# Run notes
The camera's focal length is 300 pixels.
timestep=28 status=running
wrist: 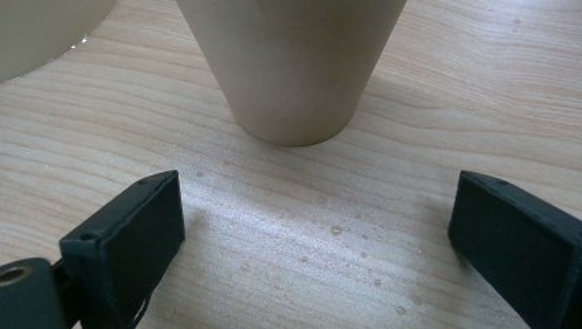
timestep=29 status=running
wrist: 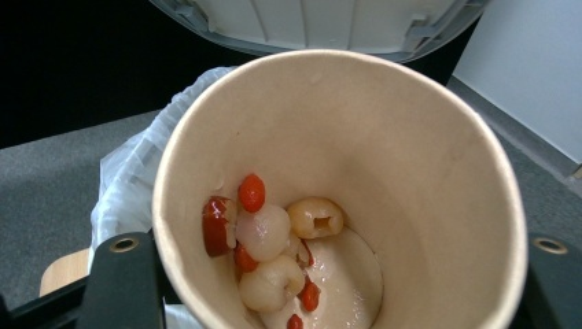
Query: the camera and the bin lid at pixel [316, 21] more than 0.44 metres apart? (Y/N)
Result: N
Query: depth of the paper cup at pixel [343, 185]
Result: 0.152 metres
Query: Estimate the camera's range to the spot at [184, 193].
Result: 0.077 metres
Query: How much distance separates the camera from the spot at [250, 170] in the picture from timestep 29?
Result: 0.123 metres
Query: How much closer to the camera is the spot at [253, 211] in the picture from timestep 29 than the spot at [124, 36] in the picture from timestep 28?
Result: 0.030 metres
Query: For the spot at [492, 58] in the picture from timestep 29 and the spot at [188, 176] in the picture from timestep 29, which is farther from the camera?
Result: The spot at [492, 58] in the picture from timestep 29
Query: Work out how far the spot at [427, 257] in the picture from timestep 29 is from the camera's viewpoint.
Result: 0.093 metres
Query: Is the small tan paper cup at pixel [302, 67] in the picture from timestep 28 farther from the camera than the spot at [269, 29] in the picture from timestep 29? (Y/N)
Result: N
